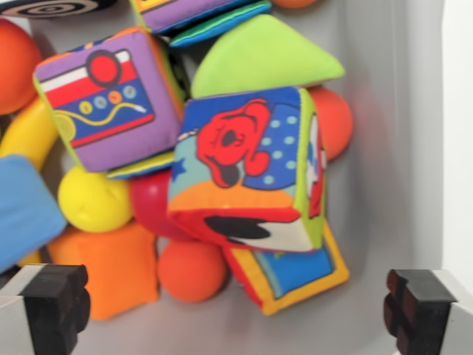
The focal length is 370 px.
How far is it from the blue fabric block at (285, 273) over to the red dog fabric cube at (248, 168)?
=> 0.117 meters
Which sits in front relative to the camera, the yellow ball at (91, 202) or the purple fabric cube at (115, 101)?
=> The purple fabric cube
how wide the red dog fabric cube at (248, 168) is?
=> 0.096 meters
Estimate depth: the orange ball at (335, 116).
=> 0.280 meters
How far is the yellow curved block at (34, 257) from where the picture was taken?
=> 0.344 meters
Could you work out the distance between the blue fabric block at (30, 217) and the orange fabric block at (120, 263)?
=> 0.082 meters
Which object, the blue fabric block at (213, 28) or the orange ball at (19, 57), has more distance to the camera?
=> The orange ball
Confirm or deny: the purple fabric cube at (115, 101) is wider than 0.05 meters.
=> Yes
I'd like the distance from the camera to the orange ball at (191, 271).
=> 0.315 meters
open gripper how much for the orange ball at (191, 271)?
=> 0.060 meters
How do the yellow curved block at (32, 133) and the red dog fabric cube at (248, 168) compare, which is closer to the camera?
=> The red dog fabric cube
